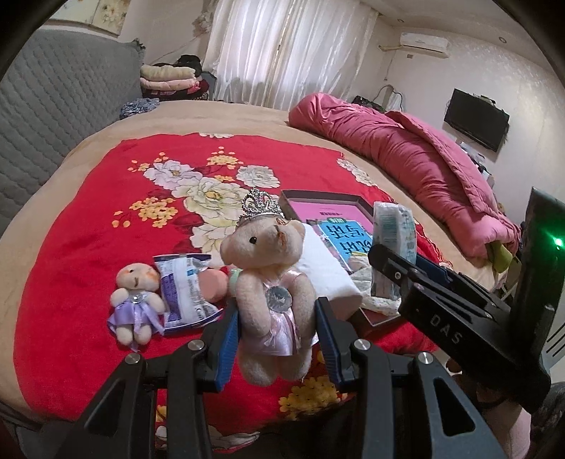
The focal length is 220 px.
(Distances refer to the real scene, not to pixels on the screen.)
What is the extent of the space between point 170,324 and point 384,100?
4055mm

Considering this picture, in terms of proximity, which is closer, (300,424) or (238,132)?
(300,424)

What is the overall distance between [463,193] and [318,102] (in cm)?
91.5

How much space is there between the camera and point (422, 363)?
0.189 feet

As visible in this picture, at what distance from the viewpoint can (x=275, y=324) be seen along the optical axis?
106 millimetres

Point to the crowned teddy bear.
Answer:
[269, 279]

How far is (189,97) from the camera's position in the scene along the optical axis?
1521 mm

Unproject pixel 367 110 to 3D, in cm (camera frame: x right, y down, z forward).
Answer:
(55.0, -78.9, 119.4)

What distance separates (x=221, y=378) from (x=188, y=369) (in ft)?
0.044

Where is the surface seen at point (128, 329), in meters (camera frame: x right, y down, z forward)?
(-0.157, 0.098, 0.162)

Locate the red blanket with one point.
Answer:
[69,247]

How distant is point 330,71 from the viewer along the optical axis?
2509 mm

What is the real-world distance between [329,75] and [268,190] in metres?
3.086

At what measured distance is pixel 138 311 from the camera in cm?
17.5

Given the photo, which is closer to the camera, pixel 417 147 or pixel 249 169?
pixel 249 169

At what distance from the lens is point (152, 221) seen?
0.315 meters

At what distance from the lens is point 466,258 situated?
1.717 ft

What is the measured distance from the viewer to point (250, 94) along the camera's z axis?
2476mm

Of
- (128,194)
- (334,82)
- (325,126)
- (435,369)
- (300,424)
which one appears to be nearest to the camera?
(435,369)
